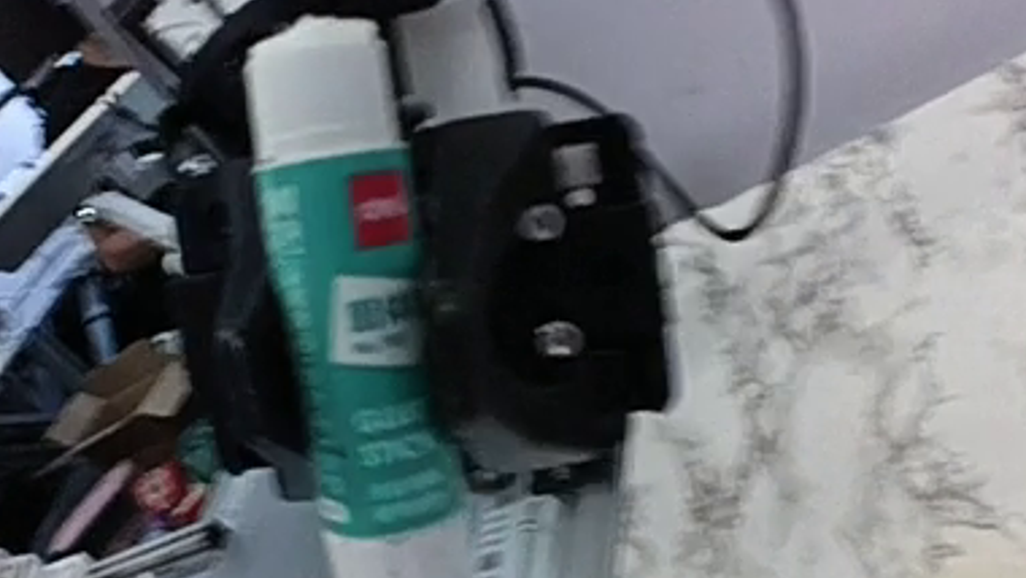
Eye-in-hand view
If the camera panned left, would the small white cap at 322,98's distance from the centre of the view grow? no
Is it true that the small white cap at 322,98 is anywhere but the right half of the image? yes
